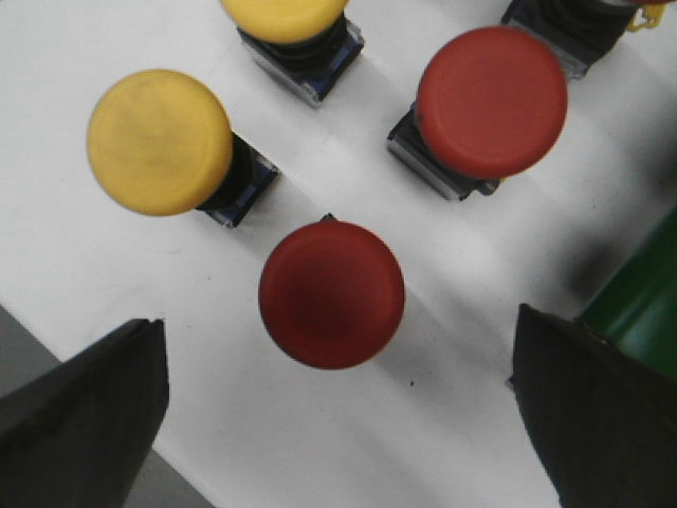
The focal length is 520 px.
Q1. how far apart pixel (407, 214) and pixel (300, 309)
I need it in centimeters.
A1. 8.6 centimetres.

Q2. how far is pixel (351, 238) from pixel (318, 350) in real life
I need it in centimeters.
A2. 3.0 centimetres.

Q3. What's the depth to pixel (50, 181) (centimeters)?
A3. 21.0 centimetres.

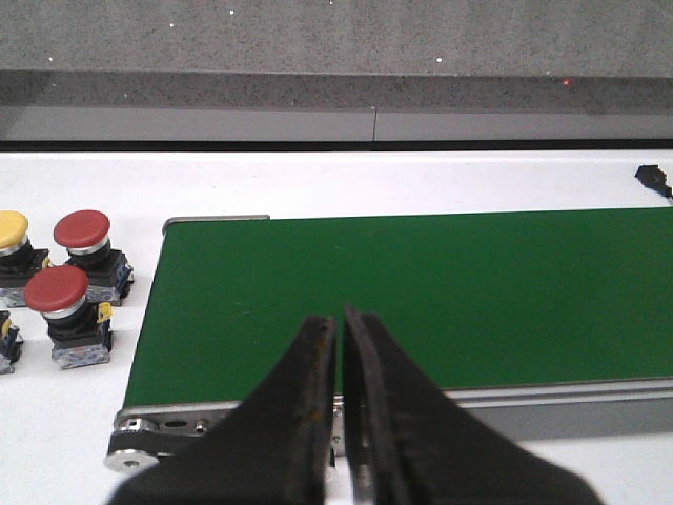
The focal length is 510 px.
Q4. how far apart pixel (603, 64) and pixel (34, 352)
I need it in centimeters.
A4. 58.0 centimetres.

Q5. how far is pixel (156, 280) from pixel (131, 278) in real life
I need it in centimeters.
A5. 9.2 centimetres.

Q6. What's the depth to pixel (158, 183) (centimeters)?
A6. 52.9 centimetres.

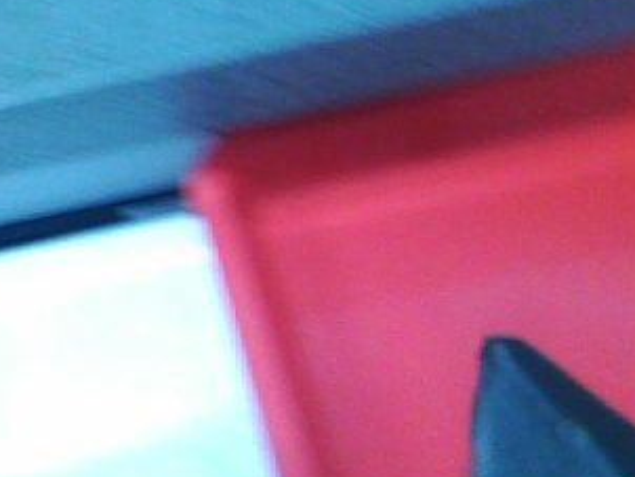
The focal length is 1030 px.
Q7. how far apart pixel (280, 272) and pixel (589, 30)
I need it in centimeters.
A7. 15.3 centimetres.

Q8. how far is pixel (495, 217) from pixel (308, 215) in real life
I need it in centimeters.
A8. 7.7 centimetres.

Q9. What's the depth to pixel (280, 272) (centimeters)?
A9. 42.8 centimetres.

